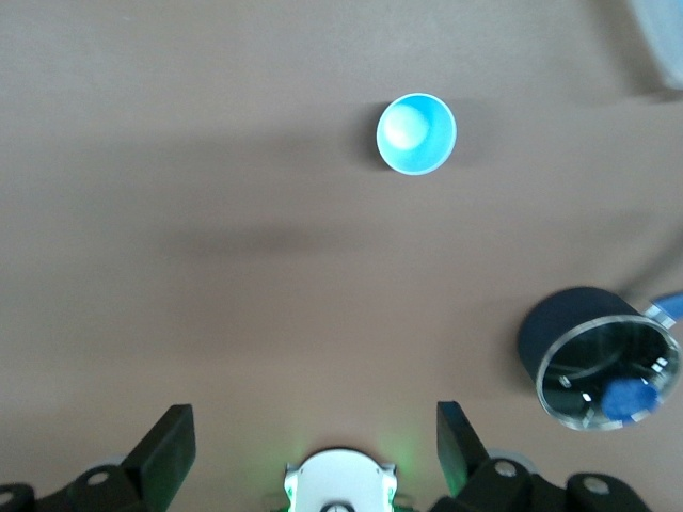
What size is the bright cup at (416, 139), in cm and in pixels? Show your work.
Actual span ≈ 8.4 cm
Opposite edges: (416, 93), (416, 174)
Span in the image = 174 - 93 = 81 px
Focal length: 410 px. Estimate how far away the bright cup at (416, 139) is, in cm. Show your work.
Depth = focal length × actual span / span in the image = 410 × 8.4 / 81 = 42.5 cm
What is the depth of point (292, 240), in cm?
52.5
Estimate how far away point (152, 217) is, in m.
0.52
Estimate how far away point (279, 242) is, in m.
0.53
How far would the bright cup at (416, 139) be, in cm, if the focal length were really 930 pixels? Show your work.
Depth = focal length × actual span / span in the image = 930 × 8.4 / 81 = 96.4 cm
